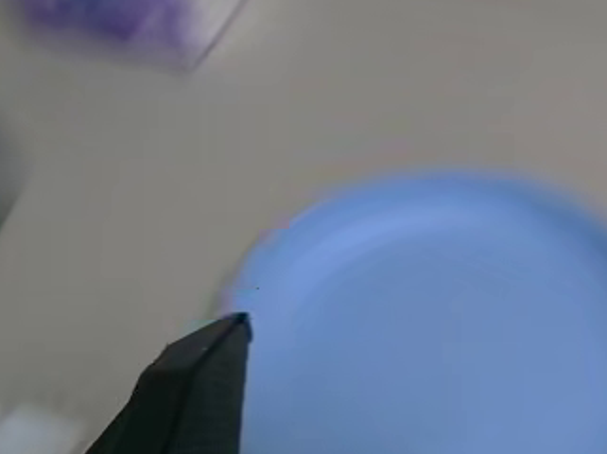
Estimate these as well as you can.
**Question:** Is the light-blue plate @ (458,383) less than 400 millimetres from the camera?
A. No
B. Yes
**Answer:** B

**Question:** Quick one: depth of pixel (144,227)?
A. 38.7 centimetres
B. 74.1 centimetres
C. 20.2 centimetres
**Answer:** A

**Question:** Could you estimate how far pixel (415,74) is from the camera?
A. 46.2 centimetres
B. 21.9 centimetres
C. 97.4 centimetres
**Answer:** A

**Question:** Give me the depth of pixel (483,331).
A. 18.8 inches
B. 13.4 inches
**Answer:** B

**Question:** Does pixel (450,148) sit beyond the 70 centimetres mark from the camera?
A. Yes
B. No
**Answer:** B

